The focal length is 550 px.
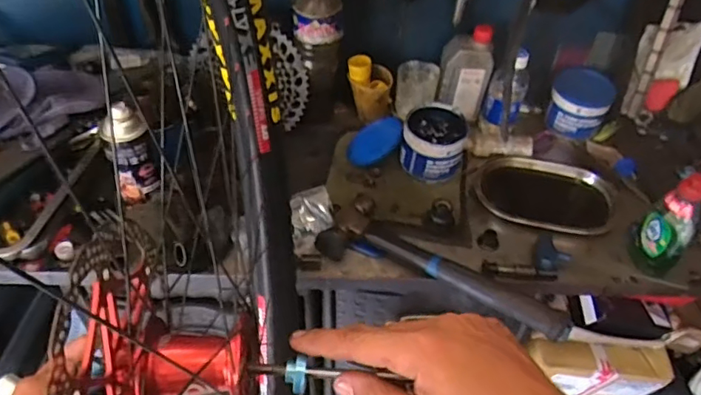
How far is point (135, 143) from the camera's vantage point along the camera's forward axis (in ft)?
2.406

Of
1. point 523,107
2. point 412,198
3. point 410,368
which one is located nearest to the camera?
point 410,368

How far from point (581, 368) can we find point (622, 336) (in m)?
0.100

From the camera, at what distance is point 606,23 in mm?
937

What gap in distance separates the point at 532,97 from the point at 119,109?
2.294ft

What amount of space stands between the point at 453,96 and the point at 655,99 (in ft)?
1.142

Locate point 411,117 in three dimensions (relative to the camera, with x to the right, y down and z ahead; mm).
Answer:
(103, -135, 918)

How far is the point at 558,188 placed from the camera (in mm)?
1214

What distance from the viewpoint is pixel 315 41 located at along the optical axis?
2.773ft

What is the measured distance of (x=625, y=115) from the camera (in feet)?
3.126

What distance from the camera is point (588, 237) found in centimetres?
83.2

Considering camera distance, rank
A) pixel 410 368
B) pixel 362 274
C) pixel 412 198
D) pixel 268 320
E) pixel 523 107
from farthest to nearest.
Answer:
pixel 523 107 > pixel 412 198 > pixel 362 274 > pixel 268 320 > pixel 410 368

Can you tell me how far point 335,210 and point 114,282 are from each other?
338 mm

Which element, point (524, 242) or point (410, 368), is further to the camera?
point (524, 242)

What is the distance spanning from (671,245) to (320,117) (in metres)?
0.562

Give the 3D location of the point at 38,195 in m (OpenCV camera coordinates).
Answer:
(-0.433, -0.003, 0.756)

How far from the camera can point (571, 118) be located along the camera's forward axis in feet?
3.253

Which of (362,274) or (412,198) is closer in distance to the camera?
(362,274)

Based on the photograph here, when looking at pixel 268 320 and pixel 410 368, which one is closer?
pixel 410 368

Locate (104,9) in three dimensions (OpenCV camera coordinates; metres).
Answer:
(-0.395, -0.302, 0.875)

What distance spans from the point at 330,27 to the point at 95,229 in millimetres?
465

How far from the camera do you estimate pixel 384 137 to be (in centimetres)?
91.4

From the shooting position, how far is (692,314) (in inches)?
47.83
